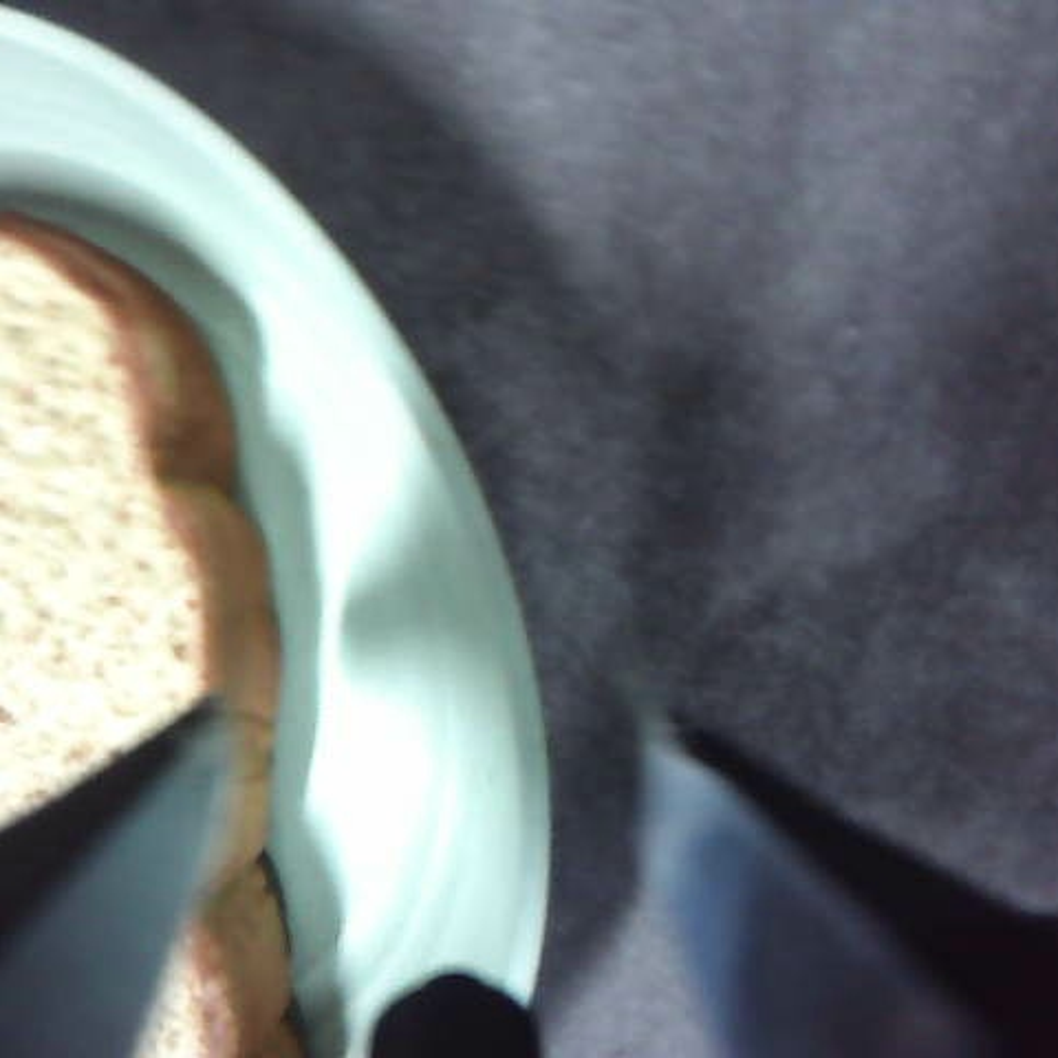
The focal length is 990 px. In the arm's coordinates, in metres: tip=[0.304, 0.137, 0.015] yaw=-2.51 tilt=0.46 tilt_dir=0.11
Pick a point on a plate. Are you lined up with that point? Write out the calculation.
Plate: at (408, 843)
Where the gripper would land: (452, 706)
Offset right in the picture ≈ -0.007 m
Offset up in the picture ≈ -0.023 m
Picture right, in the arm's axes = (cos(yaw), sin(yaw)) = (cos(-2.51), sin(-2.51)) = (-0.807, -0.590)
Picture up, in the arm's axes = (-sin(yaw), cos(yaw)) = (0.590, -0.807)
Move = offset right × picture right + offset up × picture up = -0.007 × (-0.807, -0.590) + (-0.023) × (0.590, -0.807) = (-0.008, 0.023) m
Target = tip + move = (0.304, 0.137) + (-0.008, 0.023) = (0.296, 0.160) m
Length of the move = √((-0.008)² + 0.023²) = 0.024 m
Lined up (within 0.02 m)? 0.024 ≥ 0.02, so no
